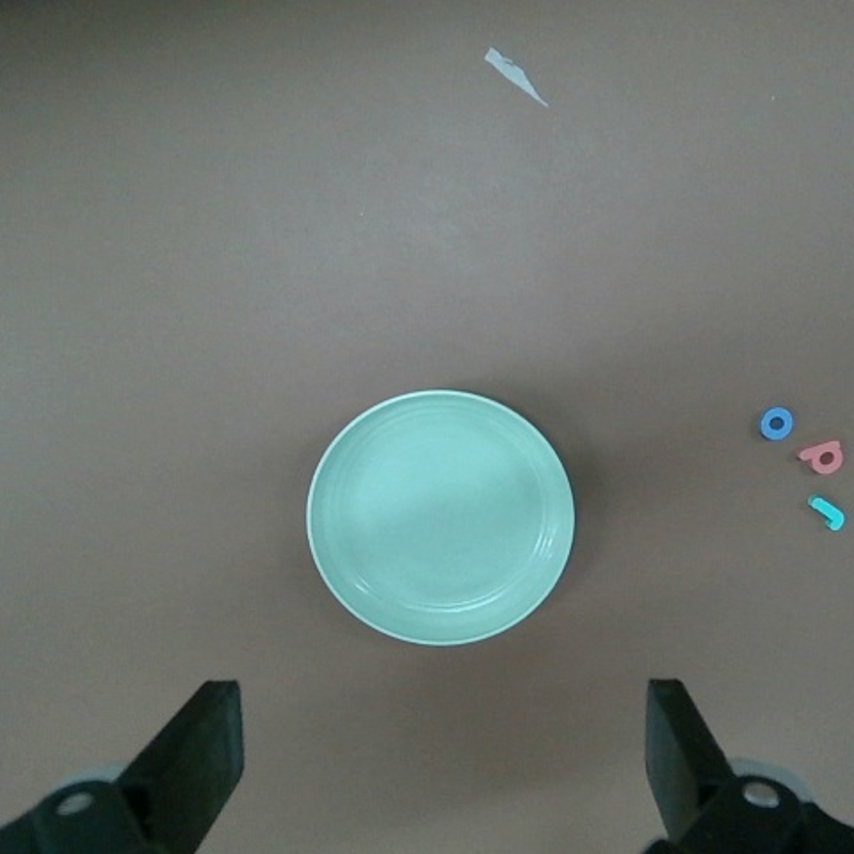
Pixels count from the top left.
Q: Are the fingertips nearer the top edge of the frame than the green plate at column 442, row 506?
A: No.
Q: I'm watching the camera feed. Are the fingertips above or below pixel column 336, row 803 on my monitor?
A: Above.
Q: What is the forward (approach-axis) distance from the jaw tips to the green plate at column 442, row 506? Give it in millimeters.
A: ~366 mm.
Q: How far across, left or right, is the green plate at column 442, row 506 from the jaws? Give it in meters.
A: Left: 0.027 m.
